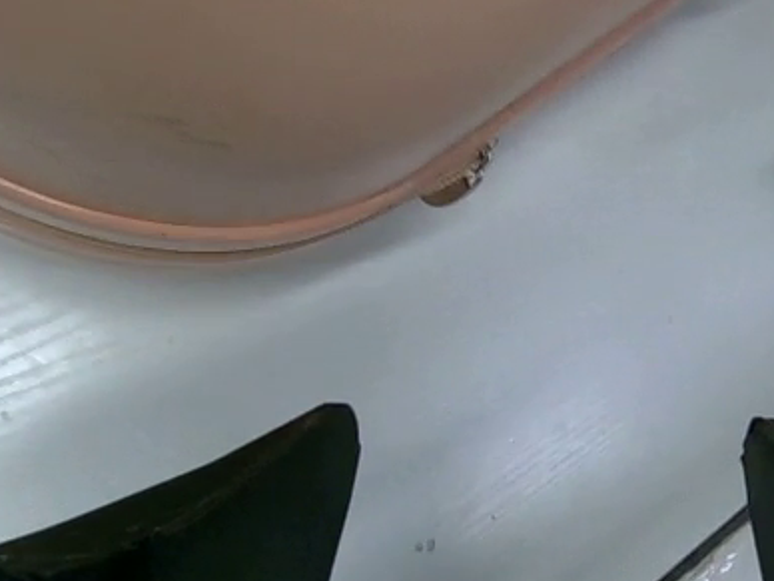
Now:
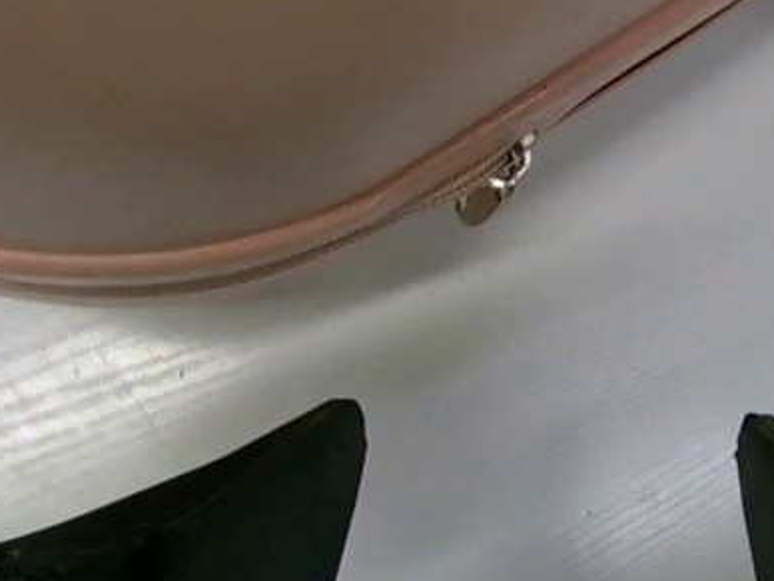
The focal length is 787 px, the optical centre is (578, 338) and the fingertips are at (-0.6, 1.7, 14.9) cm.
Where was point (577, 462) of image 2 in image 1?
[503, 400]
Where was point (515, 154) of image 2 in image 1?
[485, 153]
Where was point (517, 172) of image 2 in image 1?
[484, 166]
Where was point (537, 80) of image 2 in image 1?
[507, 103]
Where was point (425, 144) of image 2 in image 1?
[438, 147]
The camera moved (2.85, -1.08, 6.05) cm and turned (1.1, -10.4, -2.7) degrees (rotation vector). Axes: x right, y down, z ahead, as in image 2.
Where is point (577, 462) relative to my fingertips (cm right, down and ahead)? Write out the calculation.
Same point in image 1: (503, 400)
Lens distortion: small
Corrected for the turn = (503, 400) rotated by (-1.1, 10.4, 2.7) degrees = (643, 415)
Parallax in x = 643 - 577 = 66 px
Pixels from centre = 643 - 578 = 65 px
Depth = (focal length × move right - pixels from centre × move ahead) / parallax = (787 × 2.85 - 65 × 6.05) / 66 = (2242.95 - 393.25) / 66 = 1849.7 / 66 = 28.0 cm
Right of the camera = (x - centre x) × depth / focal length = (577 - 578) × 28.0 / 787 = 0.0 cm
Down from the camera = (y - centre y) × depth / focal length = (462 - 338) × 28.0 / 787 = 4.4 cm
From the fingertips = (right, down, depth) - fingertips = (0.0, 4.4, 28.0) - (-0.6, 1.7, 14.9) = (0.6, 2.7, 13.1) cm
Between the fingers? no
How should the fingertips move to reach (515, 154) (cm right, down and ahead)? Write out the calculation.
Same point in image 1: (485, 153)
Lens distortion: small
Corrected for the turn = (485, 153) rotated by (-1.1, 10.4, 2.7) degrees = (637, 169)
Parallax in x = 637 - 515 = 122 px
Pixels from centre = 637 - 578 = 59 px
Depth = (focal length × move right - pixels from centre × move ahead) / parallax = (787 × 2.85 - 59 × 6.05) / 122 = (2242.95 - 356.95) / 122 = 1886 / 122 = 15.5 cm
Right of the camera = (x - centre x) × depth / focal length = (515 - 578) × 15.5 / 787 = -1.2 cm
Down from the camera = (y - centre y) × depth / focal length = (154 - 338) × 15.5 / 787 = -3.6 cm
From the fingertips = (right, down, depth) - fingertips = (-1.2, -3.6, 15.5) - (-0.6, 1.7, 14.9) = (-0.6, -5.3, 0.6) cm
Between the fingers? no
